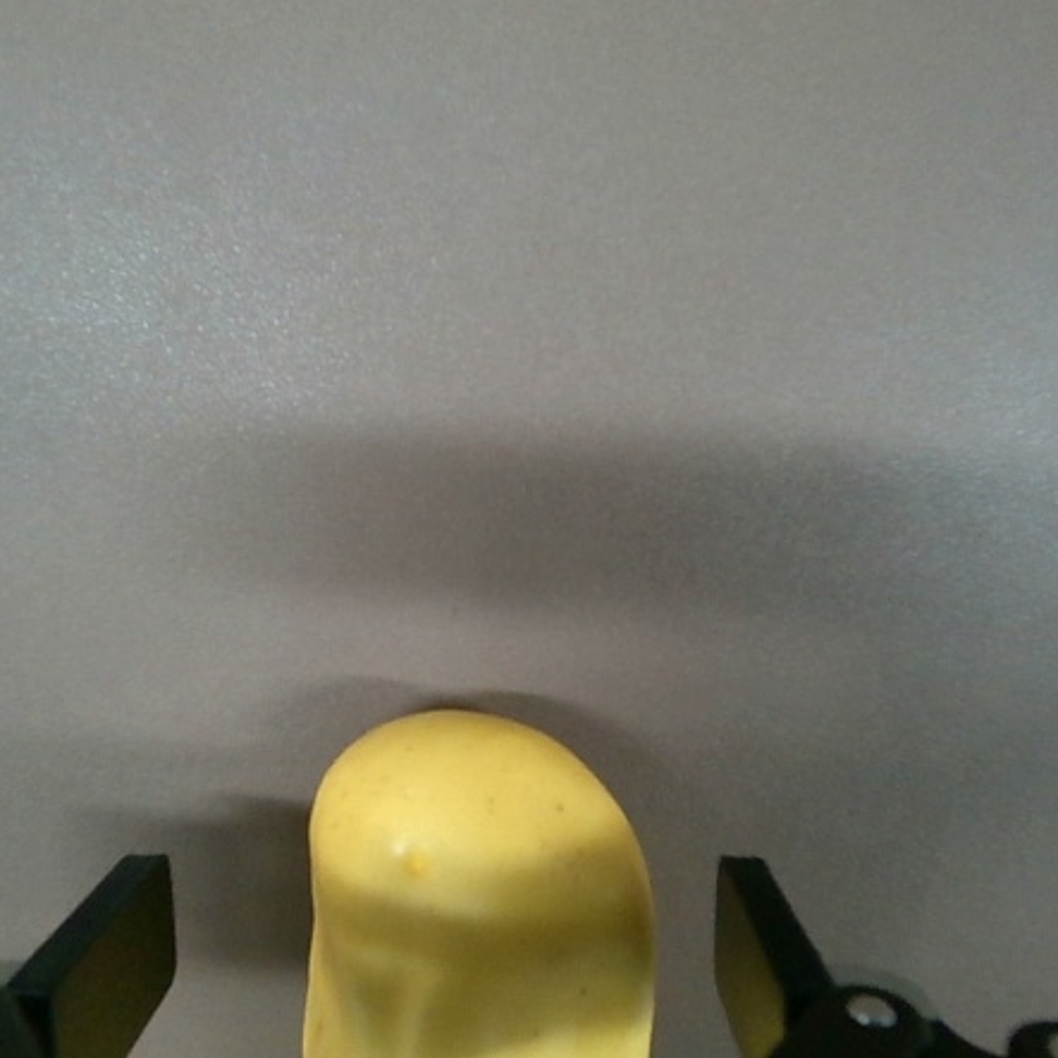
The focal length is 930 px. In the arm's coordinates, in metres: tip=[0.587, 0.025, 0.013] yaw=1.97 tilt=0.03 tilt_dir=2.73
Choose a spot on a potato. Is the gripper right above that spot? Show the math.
Potato: at (478, 927)
Going straight down, the gripper lands at: (445, 918)
Offset right in the image ≈ 0.006 m
Offset up in the image ≈ 0.015 m
Image right, in the arm's axes = (cos(yaw), sin(yaw)) = (cos(1.97), sin(1.97)) = (-0.389, 0.921)
Image up, in the arm's axes = (-sin(yaw), cos(yaw)) = (-0.921, -0.389)
Move = offset right × image right + offset up × image up = 0.006 × (-0.389, 0.921) + 0.015 × (-0.921, -0.389) = (-0.016, 0.000) m
Goal = tip + move = (0.587, 0.025) + (-0.016, 0.000) = (0.571, 0.025) m
Distance to move = √((-0.016)² + 0.000²) = 0.016 m
Lined up (within 0.02 m)? 0.016 < 0.02, so yes
